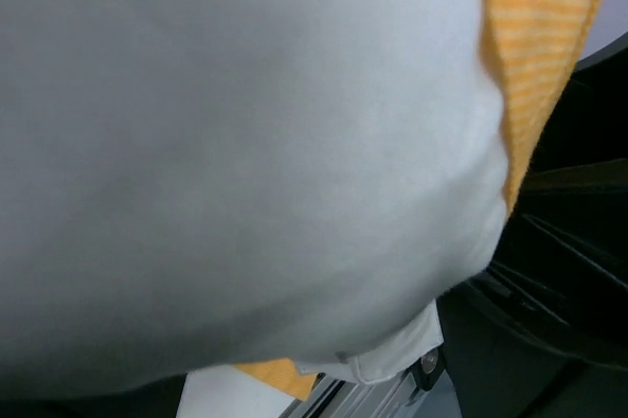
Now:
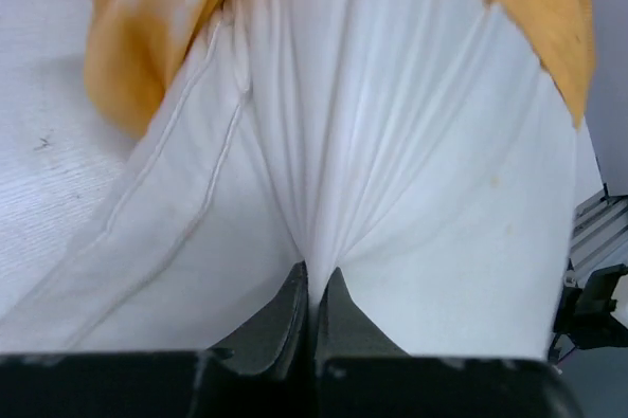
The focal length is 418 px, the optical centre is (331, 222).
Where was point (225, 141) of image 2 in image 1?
out of view
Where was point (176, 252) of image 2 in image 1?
out of view
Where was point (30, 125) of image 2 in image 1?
out of view
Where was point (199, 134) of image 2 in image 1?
out of view
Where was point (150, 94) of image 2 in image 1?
out of view
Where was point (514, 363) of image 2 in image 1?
on the gripper
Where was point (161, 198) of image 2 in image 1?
out of view
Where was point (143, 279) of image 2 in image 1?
out of view
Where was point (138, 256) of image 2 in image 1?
out of view
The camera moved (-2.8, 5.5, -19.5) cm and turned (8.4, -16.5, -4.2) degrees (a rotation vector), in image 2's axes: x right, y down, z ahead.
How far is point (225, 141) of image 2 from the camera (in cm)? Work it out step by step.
Same point in image 1: out of view, so can't triangulate
Estimated depth: about 24.6 cm
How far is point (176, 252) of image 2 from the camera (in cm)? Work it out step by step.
Same point in image 1: out of view, so can't triangulate
Estimated depth: about 25.6 cm
